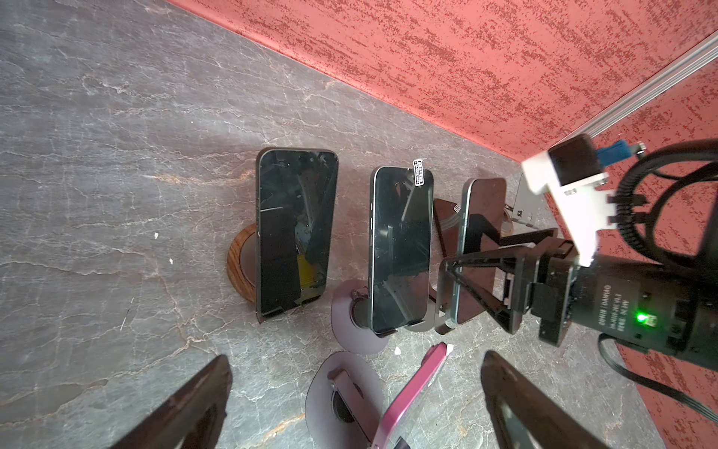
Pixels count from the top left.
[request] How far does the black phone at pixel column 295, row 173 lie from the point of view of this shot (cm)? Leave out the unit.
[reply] 20.3
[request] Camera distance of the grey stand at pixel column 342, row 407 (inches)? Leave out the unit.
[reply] 10.1
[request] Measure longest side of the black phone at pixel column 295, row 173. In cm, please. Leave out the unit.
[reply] 14.4
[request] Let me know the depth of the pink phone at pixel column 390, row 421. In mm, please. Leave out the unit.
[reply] 137
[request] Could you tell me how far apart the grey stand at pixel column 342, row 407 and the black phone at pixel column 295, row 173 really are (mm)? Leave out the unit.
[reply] 222
